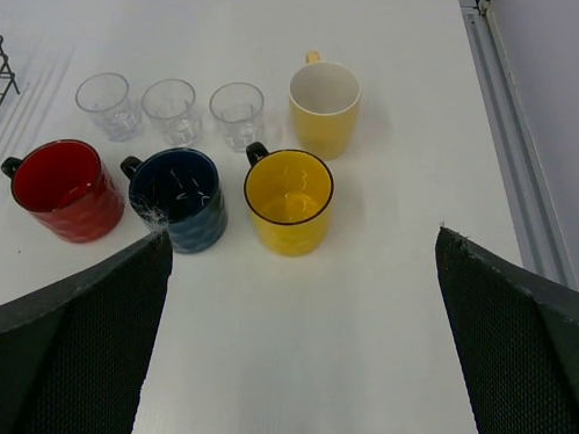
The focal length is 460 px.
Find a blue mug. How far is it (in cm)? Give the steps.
Pixel: (175, 194)
Opposite edges: (164, 151), (189, 253)
Size in pixels = √((189 − 164)² + (253 − 151)²) = 105 px
Physical size ≈ 11.2 cm
Depth = focal length × physical size ÷ size in pixels = 460 × 11.2 ÷ 105 = 49.1 cm
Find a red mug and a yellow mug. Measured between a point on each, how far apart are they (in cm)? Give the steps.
Red mug: at (62, 182), depth ≈ 51.2 cm
Yellow mug: at (289, 185), depth ≈ 50.8 cm
Gap across the image ≈ 25.8 cm
Depth gap = 51.2 − 50.8 = 0.4 cm
Straight-line distance = √(gap across the image² + depth gap²) = √(25.8² + 0.4²) = 25.8 cm
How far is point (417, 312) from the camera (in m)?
0.463
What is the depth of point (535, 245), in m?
0.510
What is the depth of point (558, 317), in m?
0.075
